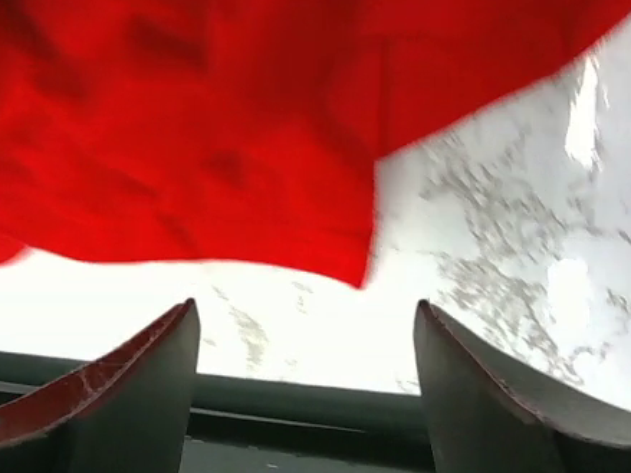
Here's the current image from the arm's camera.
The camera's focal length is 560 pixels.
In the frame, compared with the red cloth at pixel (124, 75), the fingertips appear lower.
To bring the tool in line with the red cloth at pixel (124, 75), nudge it left.
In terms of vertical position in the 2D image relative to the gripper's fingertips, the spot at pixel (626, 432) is further down.
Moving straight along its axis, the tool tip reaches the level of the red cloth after 6.1 cm.
